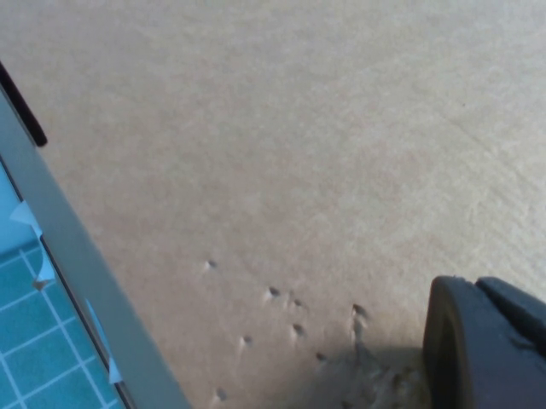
deeper of the spot at pixel [508, 370] and the spot at pixel [7, 312] = The spot at pixel [7, 312].
viewer distance to the spot at pixel [76, 396] = 405 mm.
nearest to cam (the spot at pixel [493, 321]|the spot at pixel [46, 338]) = The spot at pixel [493, 321].
the spot at pixel [77, 360] depth (from camera) = 423 mm.
the spot at pixel [67, 337] depth estimate = 434 mm.
